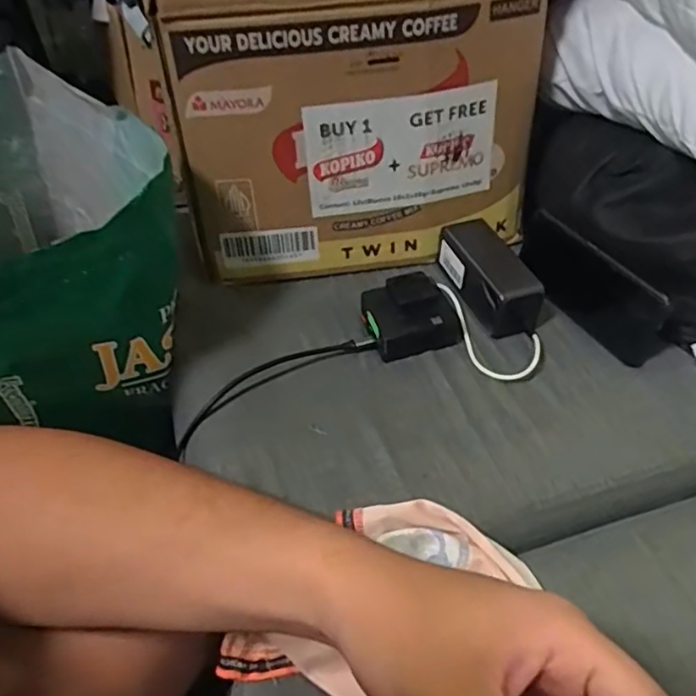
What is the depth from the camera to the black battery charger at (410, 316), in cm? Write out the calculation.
Edges: (368, 330), (451, 305)
Actual size across the line of sight ≈ 8.3 cm
Size in pixels = √((451 − 368)² + (330 − 305)²) = 87 px
Focal length ≈ 620 px
Depth = focal length × actual size / size in pixels = 620 × 8.3 / 87 = 59.1 cm
